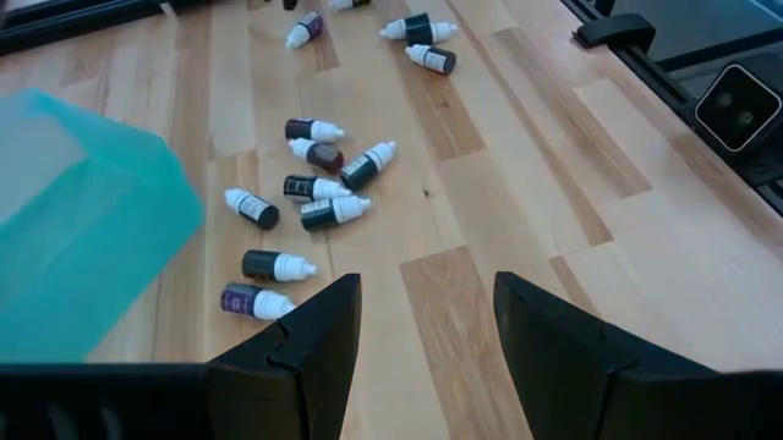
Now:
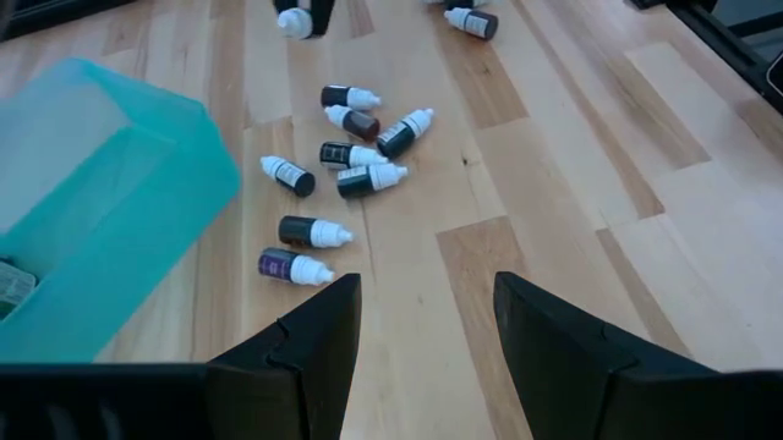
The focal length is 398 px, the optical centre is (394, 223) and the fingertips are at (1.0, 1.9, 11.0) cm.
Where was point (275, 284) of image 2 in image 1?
[238, 320]
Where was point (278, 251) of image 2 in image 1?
[241, 286]
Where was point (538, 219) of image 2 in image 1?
[497, 248]
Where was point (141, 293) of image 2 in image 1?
[97, 333]
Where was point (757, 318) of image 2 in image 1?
[698, 339]
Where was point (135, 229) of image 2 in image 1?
[92, 267]
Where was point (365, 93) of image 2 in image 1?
[329, 126]
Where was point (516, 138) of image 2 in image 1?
[475, 170]
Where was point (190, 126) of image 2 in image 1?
[151, 160]
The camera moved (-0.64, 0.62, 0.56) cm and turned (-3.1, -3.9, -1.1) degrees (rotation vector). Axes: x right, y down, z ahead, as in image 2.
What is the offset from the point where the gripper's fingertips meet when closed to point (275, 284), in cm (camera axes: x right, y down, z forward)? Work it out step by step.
Match in image 1: (238, 320)
Lens distortion: small
Without the rotation = (238, 320) rotated by (3.1, 3.9, 1.1) degrees = (268, 293)
Shift in y = 293 - 284 = 9 px, too small to triangulate
Depth ≈ 25.5 cm
Right of the camera = (x - centre x) * depth / focal length = (275 - 394) * 25.5 / 398 = -7.6 cm
Down from the camera = (y - centre y) * depth / focal length = (284 - 223) * 25.5 / 398 = 3.9 cm
From the fingertips = (right, down, depth) - fingertips = (-7.6, 3.9, 25.5) - (1.0, 1.9, 11.0) = (-8.6, 2.0, 14.5) cm
Between the fingers? no
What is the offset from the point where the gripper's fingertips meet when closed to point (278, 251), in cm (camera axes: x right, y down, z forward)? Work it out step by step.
Match in image 1: (241, 286)
Lens distortion: small
Without the rotation = (241, 286) rotated by (3.1, 3.9, 1.1) degrees = (271, 260)
Shift in y = 260 - 251 = 9 px, too small to triangulate
Depth ≈ 24.7 cm
Right of the camera = (x - centre x) * depth / focal length = (278 - 394) * 24.7 / 398 = -7.2 cm
Down from the camera = (y - centre y) * depth / focal length = (251 - 223) * 24.7 / 398 = 1.7 cm
From the fingertips = (right, down, depth) - fingertips = (-7.2, 1.7, 24.7) - (1.0, 1.9, 11.0) = (-8.2, -0.2, 13.7) cm
Between the fingers? no
